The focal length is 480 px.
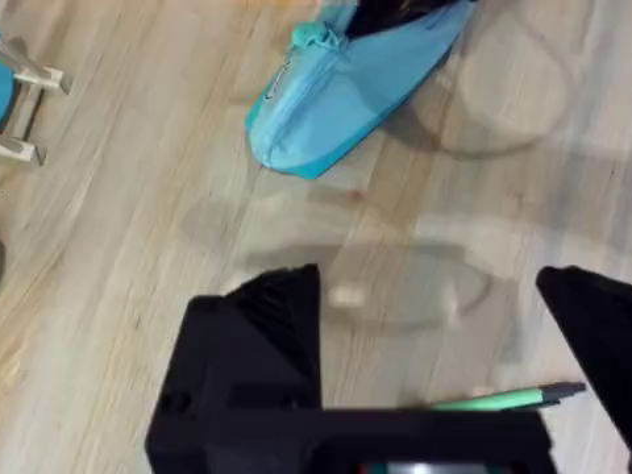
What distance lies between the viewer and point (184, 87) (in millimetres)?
419

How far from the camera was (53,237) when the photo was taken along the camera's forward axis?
0.41 metres

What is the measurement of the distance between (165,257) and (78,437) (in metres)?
0.16

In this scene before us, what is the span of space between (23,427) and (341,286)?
11.07 inches

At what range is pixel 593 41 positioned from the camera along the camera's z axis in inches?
15.64

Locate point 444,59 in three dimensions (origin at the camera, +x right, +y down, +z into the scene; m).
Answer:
(0.108, -0.149, 0.405)

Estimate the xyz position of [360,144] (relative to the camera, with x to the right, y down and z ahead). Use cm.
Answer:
(3.7, -7.7, 40.0)

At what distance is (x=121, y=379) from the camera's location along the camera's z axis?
387 mm

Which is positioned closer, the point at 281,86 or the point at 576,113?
the point at 281,86

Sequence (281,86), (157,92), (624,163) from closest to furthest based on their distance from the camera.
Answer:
(281,86), (624,163), (157,92)

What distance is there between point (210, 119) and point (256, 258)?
0.13 m

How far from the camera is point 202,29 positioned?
0.43 metres

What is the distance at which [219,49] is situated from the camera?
0.42 m

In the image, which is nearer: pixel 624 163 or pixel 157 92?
pixel 624 163

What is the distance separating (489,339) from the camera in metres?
0.37

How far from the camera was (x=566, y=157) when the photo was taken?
38.5 cm

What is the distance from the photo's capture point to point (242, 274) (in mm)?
392

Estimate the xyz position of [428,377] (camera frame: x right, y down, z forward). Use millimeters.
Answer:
(87, 108, 369)

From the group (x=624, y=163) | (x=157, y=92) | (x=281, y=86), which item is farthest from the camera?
(x=157, y=92)

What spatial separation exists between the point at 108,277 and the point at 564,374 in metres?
0.37

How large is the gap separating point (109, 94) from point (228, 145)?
0.386ft

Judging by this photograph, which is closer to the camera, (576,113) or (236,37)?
(576,113)

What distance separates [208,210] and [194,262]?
0.04m
